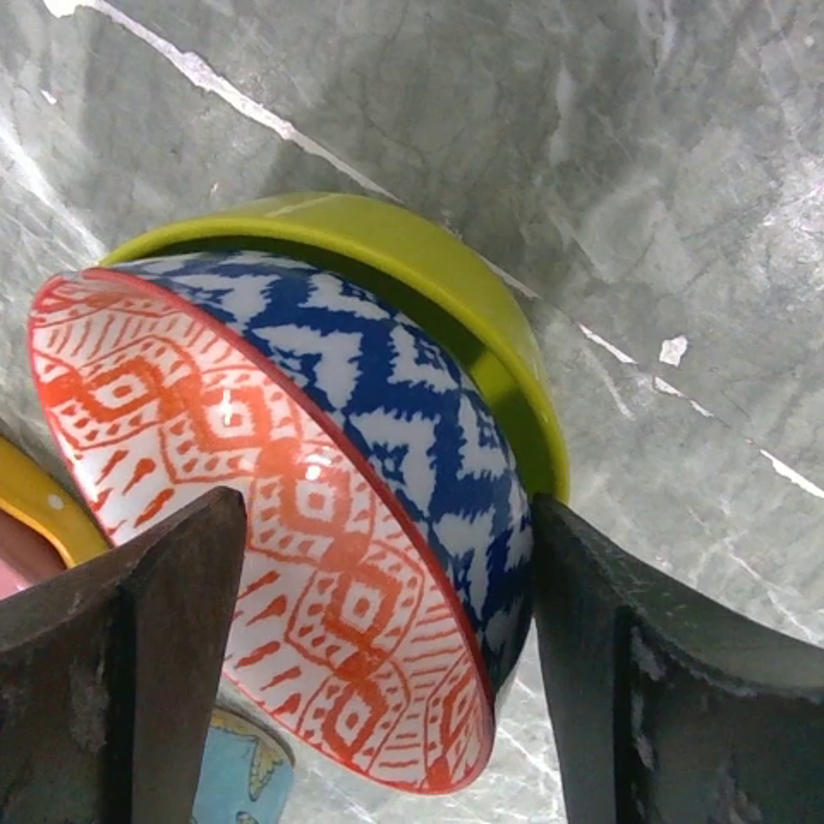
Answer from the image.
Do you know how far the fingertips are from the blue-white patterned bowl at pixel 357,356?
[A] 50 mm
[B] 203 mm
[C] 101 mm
A
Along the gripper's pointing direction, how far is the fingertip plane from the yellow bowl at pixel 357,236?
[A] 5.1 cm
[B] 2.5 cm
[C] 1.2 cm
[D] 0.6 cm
B
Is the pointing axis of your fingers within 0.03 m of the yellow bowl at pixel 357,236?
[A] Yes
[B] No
B
